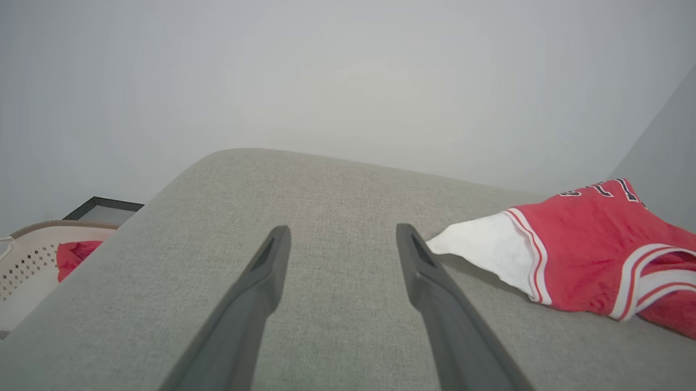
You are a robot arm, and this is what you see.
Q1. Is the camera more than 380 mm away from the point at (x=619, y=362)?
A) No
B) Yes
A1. A) No

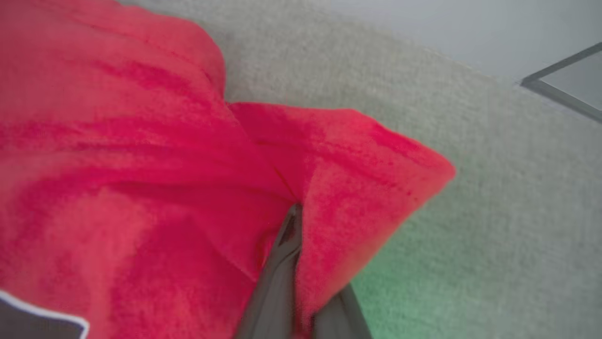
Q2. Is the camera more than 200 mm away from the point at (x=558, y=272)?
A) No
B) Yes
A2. A) No

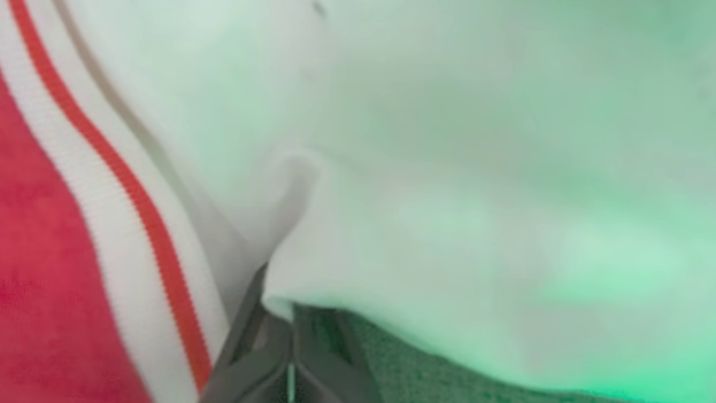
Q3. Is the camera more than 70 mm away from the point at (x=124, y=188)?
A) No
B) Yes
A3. B) Yes

